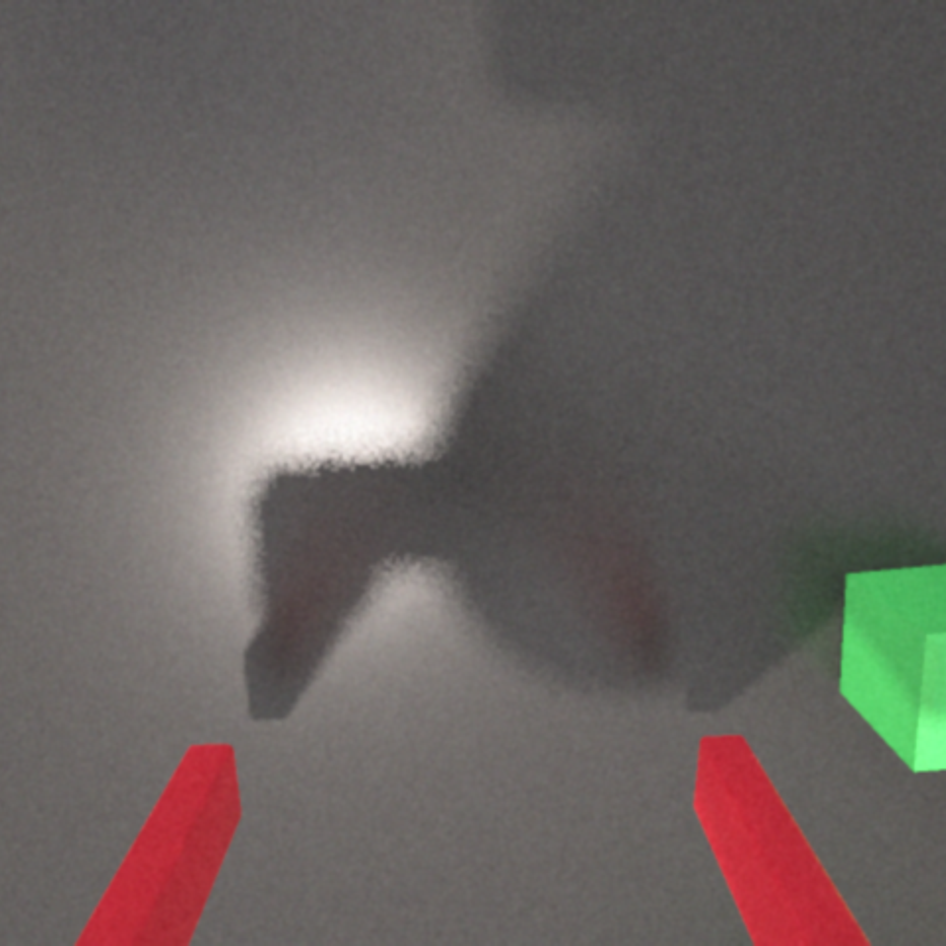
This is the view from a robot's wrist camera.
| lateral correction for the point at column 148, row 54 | left |
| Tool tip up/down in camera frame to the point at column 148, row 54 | up |
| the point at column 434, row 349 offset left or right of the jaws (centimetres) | 0.5 left |
